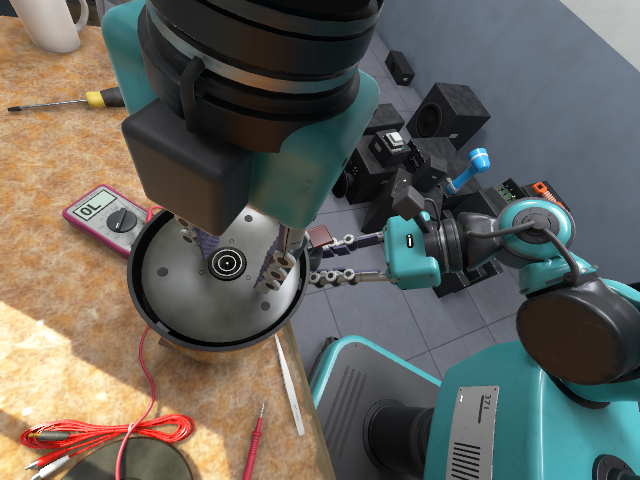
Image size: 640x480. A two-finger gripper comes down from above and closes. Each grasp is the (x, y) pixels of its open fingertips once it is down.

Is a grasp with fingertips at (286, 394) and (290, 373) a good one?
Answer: No

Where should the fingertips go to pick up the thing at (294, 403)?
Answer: [[276, 385], [299, 376]]

